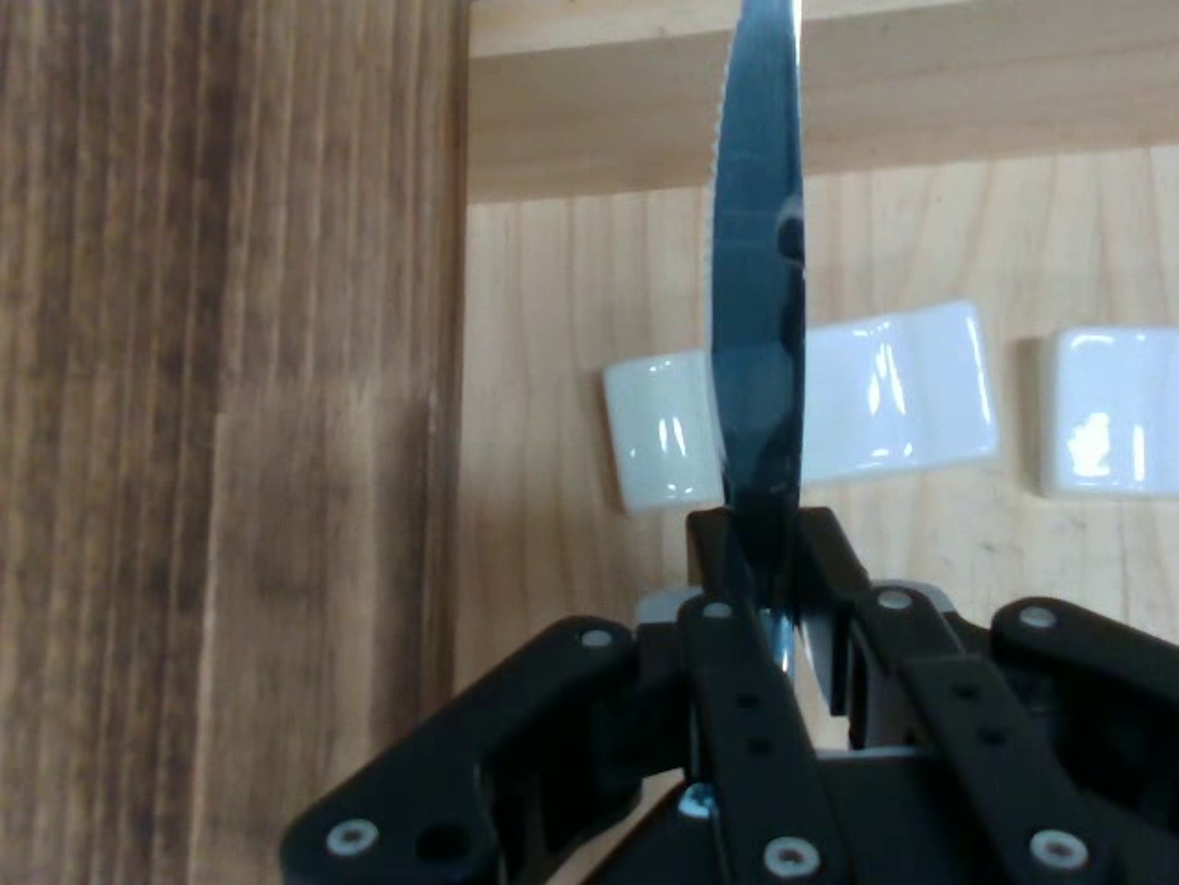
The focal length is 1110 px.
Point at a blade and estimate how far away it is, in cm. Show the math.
Location: (759, 266)
Edge pixels: (713, 305), (804, 305)
Size in pixels = 804 − 713 = 91 px
Physical size ≈ 1.4 cm
Distance = focal length × physical size ÷ size in pixels = 1110 × 1.4 ÷ 91 = 17.1 cm
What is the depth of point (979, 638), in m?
0.145
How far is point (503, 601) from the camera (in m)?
0.337
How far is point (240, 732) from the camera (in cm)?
23.0
